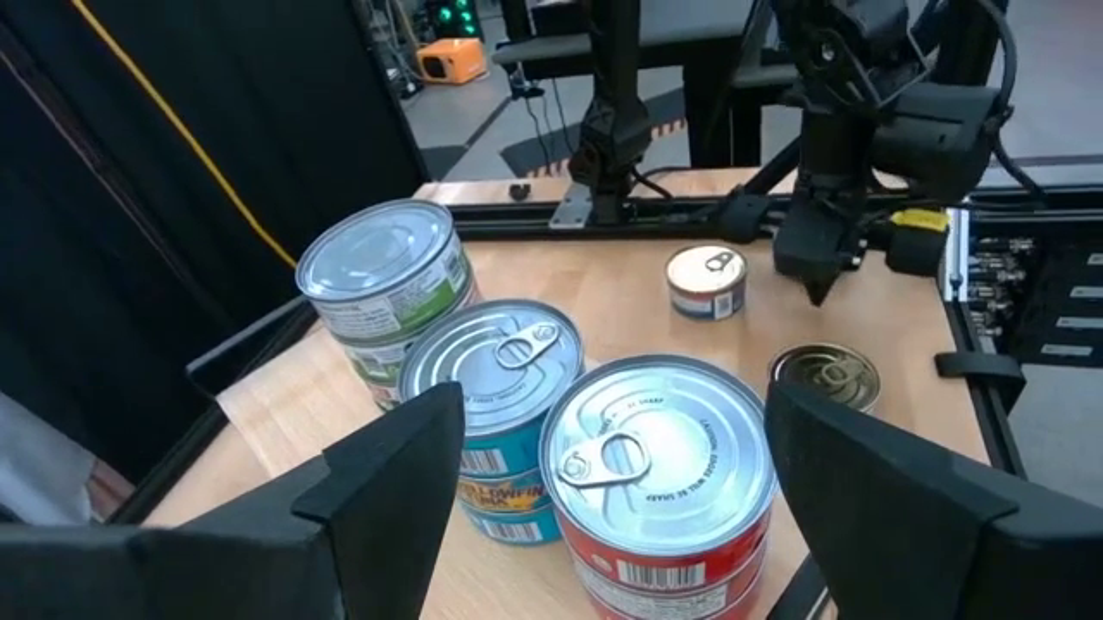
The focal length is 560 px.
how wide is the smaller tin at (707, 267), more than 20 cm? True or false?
false
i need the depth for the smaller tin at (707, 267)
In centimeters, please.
60.6
